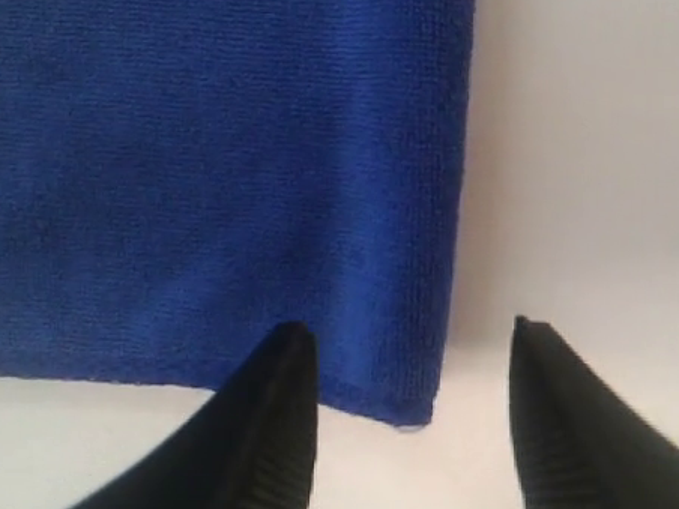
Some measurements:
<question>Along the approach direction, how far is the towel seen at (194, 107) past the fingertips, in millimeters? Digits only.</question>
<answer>43</answer>
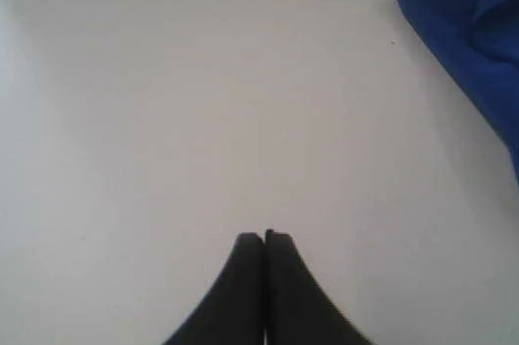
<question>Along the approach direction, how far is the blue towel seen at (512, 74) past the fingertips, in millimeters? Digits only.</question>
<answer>224</answer>
